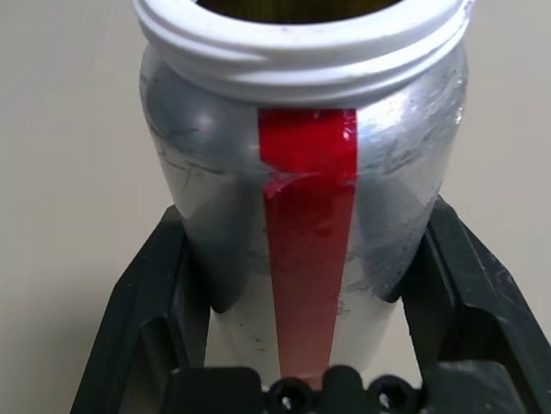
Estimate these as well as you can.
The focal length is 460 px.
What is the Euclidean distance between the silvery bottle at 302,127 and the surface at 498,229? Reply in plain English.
That's roughly 19.4 centimetres.
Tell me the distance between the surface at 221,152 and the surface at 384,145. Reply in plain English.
~2.2 centimetres
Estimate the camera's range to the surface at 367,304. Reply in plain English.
Depth: 9.3 centimetres.
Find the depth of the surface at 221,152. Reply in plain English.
Roughly 6.2 centimetres from the viewpoint.
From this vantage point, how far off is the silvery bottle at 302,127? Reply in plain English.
It's about 5.9 centimetres away.
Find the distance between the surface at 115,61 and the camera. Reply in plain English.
Close to 39.8 centimetres.
